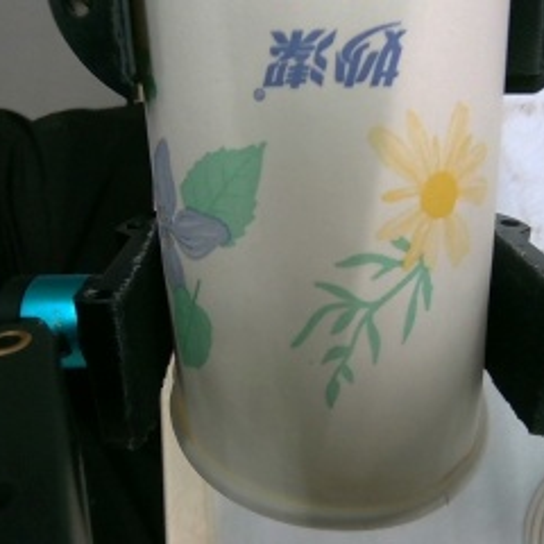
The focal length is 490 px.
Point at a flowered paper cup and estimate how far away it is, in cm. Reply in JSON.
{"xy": [323, 105], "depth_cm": 6.4}
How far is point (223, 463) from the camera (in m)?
0.088
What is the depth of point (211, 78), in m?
0.067
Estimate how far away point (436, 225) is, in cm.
7.3
